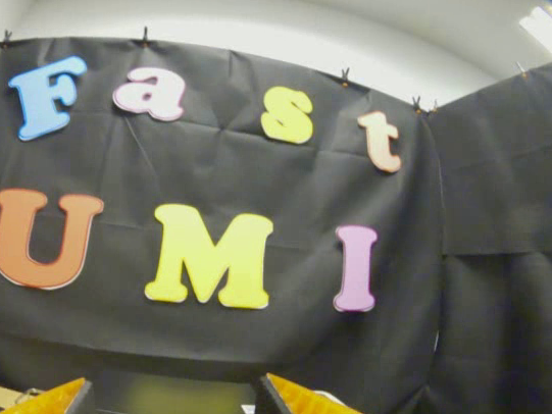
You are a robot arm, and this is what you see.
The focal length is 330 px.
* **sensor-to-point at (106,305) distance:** 72.0 centimetres
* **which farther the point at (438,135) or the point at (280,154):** The point at (438,135)
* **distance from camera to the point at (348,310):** 96.3 centimetres
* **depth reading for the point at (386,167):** 123.9 centimetres
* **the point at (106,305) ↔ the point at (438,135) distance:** 149.5 centimetres
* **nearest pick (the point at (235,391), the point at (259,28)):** The point at (235,391)
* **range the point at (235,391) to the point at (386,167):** 102.7 centimetres
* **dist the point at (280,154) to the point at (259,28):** 80.5 centimetres
